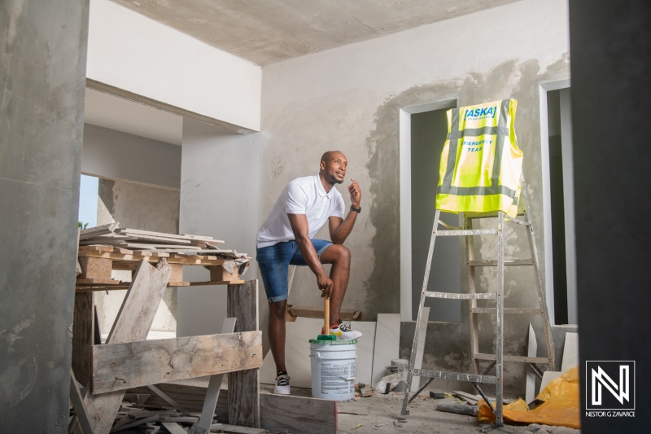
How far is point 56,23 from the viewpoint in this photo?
1.83 m

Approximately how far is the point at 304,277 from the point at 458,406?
7.28 ft

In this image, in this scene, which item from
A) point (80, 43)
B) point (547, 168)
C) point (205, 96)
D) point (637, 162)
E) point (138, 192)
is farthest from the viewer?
point (138, 192)

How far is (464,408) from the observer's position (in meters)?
3.39

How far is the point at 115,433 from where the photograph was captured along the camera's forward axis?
2.61 meters

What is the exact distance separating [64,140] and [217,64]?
12.8 feet

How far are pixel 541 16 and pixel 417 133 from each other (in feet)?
8.14

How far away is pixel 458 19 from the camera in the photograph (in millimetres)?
4770

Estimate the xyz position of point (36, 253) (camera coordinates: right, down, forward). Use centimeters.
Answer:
(-91, 12, 173)

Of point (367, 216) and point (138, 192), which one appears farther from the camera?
point (138, 192)

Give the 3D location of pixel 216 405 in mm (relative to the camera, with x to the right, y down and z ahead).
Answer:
(-573, 988, 2881)

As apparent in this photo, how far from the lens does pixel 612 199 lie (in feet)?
2.34

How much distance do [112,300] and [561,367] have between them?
9034 mm

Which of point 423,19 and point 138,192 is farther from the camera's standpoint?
point 138,192

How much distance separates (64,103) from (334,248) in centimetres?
261

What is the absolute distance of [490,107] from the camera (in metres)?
3.57

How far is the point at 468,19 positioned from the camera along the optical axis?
186 inches

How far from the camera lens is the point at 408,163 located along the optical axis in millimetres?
5012

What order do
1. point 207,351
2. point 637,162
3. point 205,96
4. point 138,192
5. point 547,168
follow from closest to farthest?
1. point 637,162
2. point 207,351
3. point 547,168
4. point 205,96
5. point 138,192

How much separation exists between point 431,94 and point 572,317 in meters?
2.46

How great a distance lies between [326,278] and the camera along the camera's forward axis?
12.5ft

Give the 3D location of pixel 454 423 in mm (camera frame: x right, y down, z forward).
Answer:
(739, 1180, 3154)

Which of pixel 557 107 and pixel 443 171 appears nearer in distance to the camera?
pixel 443 171
